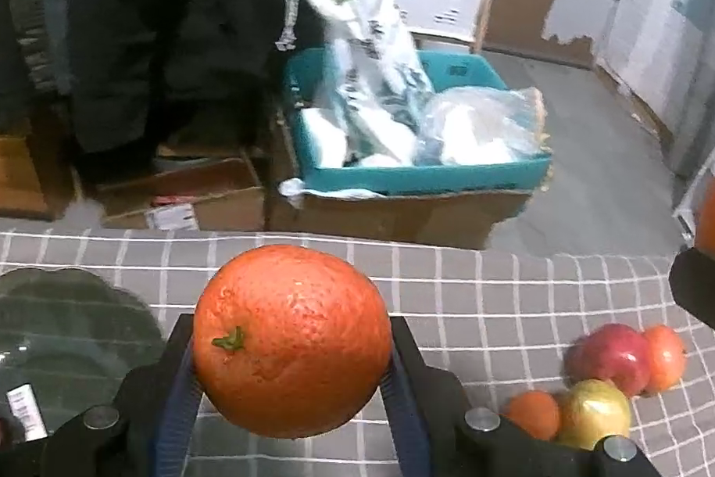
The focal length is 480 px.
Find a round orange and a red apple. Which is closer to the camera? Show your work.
Round orange: at (289, 330), depth ≈ 8.9 cm
Red apple: at (614, 354), depth ≈ 32.0 cm
Depths: 8.9 < 32.0
Closer to the camera: round orange
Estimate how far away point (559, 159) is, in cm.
121.5
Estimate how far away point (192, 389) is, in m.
0.097
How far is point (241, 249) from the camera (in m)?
0.416
